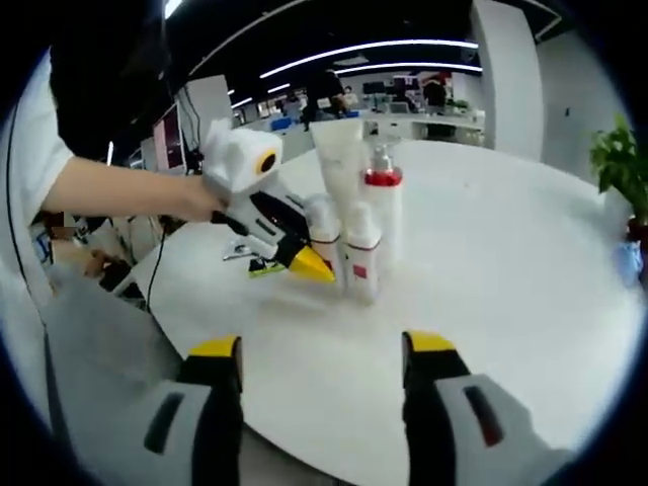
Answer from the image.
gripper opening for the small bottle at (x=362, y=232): 3.1 centimetres
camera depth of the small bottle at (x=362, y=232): 18.1 centimetres
